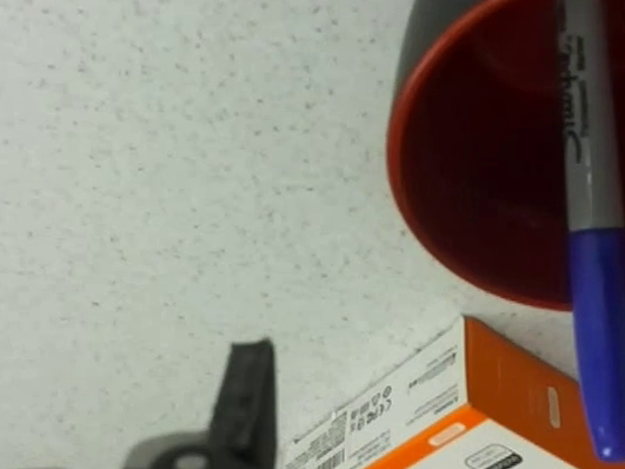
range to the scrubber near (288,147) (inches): scrubber not found
the pen near (604,347) distance from lens (inches): 7.2
